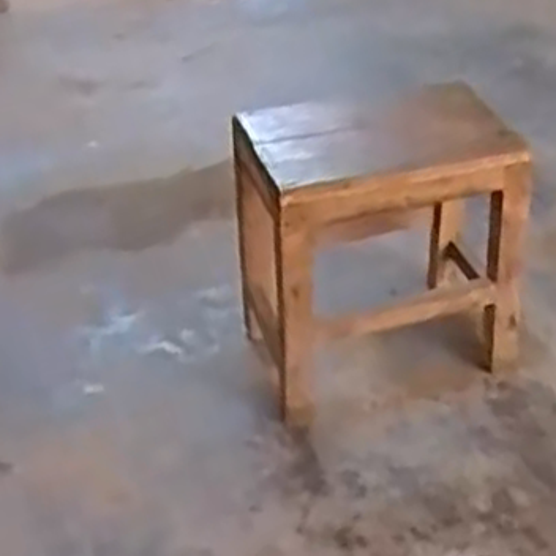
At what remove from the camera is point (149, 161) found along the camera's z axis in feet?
5.254

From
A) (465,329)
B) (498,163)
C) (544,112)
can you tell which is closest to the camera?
(498,163)

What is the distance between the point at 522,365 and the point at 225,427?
337 millimetres

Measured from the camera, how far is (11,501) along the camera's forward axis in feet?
3.601

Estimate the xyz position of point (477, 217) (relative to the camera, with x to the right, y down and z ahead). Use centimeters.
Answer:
(23.9, -7.2, 125.2)

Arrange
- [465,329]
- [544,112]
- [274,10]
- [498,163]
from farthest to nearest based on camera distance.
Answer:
[274,10], [544,112], [465,329], [498,163]

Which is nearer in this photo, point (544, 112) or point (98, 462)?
point (98, 462)

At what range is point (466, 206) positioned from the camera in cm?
124.5

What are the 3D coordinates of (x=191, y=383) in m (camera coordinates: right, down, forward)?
(-0.095, 0.117, 1.240)

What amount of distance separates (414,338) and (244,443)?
0.273m

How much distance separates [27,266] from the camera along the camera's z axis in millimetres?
1466

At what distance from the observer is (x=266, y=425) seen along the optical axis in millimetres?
1175

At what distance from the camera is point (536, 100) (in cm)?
185.9

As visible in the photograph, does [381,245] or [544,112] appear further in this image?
[544,112]

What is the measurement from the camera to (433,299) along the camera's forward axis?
1138 mm

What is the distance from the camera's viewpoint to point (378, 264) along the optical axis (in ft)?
4.236

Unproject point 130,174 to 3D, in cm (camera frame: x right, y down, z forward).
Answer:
(-21.8, -15.5, 160.0)

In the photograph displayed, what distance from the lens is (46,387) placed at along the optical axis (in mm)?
1259

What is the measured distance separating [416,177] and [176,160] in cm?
63.4

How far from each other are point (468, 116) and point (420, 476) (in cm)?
37.9

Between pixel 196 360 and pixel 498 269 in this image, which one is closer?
pixel 498 269

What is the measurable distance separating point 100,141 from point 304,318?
67.6 centimetres

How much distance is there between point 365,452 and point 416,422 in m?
0.069
